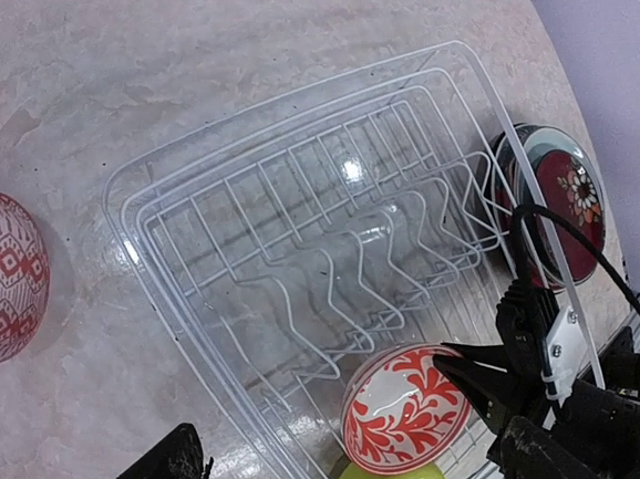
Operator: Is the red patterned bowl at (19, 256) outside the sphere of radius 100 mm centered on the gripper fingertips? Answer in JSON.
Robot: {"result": true}
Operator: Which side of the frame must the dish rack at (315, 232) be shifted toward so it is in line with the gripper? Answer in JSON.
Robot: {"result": "right"}
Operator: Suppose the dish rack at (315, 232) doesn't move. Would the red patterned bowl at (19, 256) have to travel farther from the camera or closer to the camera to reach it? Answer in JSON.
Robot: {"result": "farther"}
